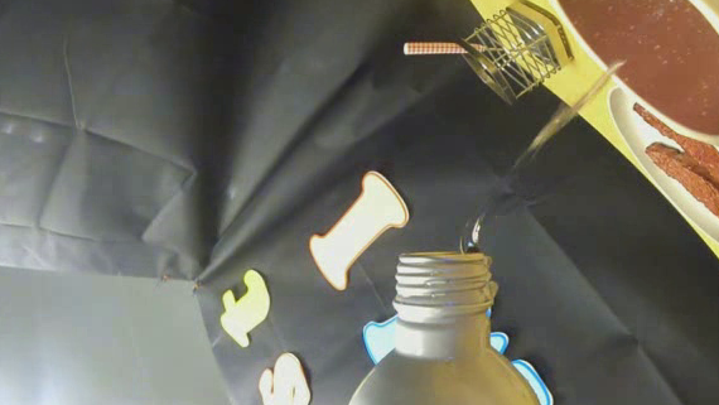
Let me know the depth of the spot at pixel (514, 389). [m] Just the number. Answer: 0.099
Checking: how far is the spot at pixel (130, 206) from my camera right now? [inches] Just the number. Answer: 45.5
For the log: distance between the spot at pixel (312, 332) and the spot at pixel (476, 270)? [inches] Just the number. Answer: 36.1
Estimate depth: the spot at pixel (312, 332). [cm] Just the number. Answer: 95.0
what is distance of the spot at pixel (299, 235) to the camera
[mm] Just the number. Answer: 1078
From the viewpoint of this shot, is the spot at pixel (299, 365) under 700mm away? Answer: no
